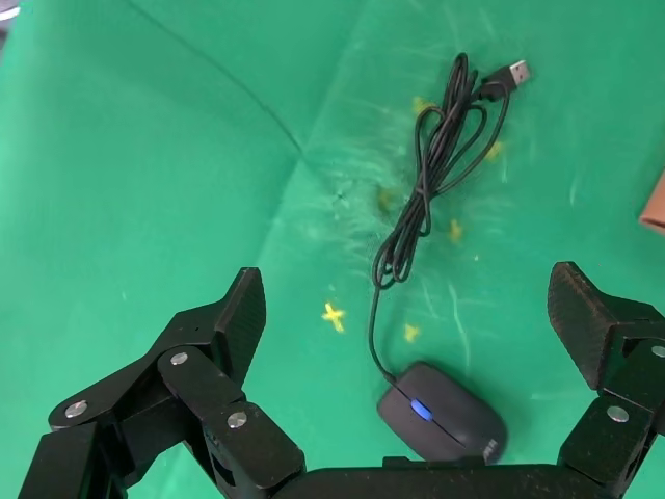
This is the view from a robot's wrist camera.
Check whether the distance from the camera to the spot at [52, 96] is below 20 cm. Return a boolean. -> False
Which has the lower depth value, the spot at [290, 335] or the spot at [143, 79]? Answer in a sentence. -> Looking at the spot at [290, 335] and the spot at [143, 79], the camera sits closer to the spot at [143, 79].
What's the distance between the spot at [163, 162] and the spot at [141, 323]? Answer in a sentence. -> The 3D distance between the spot at [163, 162] and the spot at [141, 323] comes to 10.0 cm.
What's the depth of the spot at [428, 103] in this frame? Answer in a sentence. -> The camera depth at the spot at [428, 103] is 27.9 cm.
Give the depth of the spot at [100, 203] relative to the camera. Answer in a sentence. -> From the viewpoint of this photo, the spot at [100, 203] is 27.0 cm away.
